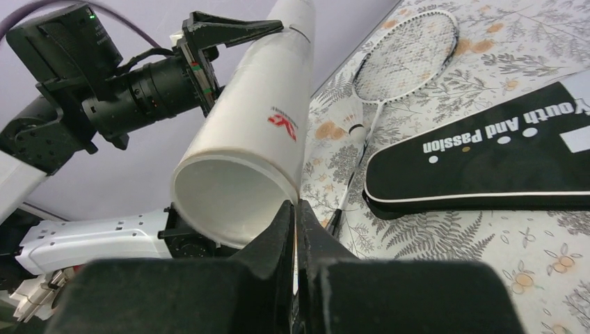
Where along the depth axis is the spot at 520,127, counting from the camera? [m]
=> 0.328 m.
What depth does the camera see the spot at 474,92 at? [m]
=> 0.419 m.
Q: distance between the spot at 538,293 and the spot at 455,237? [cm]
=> 8.5 cm.
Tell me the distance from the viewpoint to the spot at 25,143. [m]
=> 0.299 m.
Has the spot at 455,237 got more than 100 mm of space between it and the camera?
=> Yes.
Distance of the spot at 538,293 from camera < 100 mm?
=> No.
